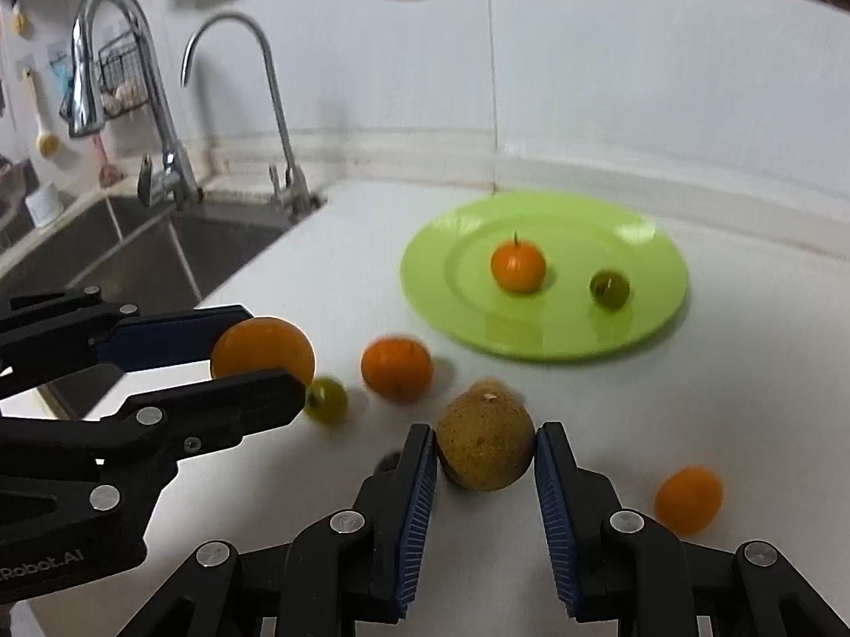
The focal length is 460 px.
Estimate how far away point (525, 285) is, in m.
0.32
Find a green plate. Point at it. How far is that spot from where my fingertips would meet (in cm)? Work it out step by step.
Where the fingertips would meet: at (488, 439), depth ≈ 12.9 cm
Green plate: at (582, 234), depth ≈ 39.1 cm
Ahead = object depth - fingertip depth = 39.1 - 12.9 = 26.2 cm
Right of the fingertips ≈ 8.5 cm
Down from the fingertips ≈ -10.7 cm
Total distance = √(ahead² + right² + down²) = √(26.2² + 8.5² + (-10.7)²) = 29.5 cm
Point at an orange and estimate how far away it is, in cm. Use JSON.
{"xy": [255, 343], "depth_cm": 12.7}
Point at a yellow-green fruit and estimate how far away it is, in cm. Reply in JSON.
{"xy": [484, 430], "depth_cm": 10.8}
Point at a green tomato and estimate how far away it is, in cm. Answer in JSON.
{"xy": [324, 407], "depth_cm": 23.8}
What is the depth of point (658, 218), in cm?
42.5
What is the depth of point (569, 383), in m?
0.27
